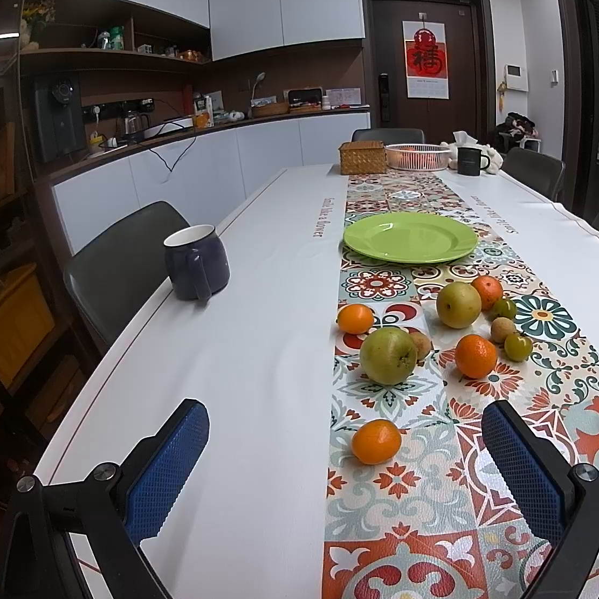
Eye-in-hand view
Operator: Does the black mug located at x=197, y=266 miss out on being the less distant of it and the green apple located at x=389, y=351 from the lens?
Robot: Yes
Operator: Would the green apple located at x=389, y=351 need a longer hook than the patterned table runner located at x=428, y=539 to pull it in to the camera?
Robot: Yes
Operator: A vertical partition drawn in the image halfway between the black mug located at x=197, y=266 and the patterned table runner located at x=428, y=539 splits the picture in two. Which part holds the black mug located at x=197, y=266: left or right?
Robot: Left
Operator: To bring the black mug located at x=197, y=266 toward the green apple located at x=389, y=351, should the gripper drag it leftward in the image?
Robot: No
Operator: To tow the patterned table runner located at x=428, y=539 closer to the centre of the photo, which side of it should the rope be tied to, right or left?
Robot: Left
